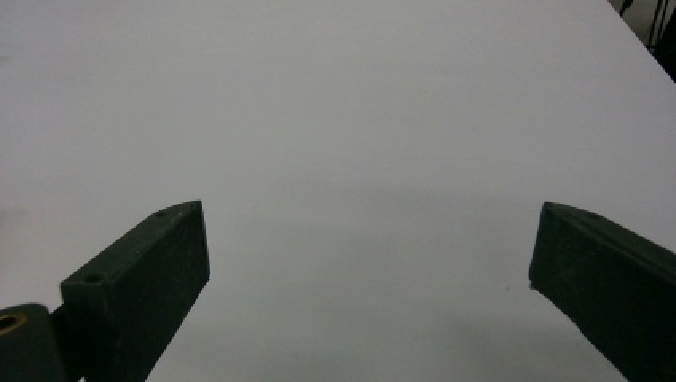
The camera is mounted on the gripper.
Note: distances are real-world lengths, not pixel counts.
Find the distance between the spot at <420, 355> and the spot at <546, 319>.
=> about 0.044 m
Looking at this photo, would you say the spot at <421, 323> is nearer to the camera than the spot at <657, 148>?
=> yes
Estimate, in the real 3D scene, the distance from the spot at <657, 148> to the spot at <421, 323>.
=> about 0.148 m
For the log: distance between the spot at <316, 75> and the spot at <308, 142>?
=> about 0.075 m
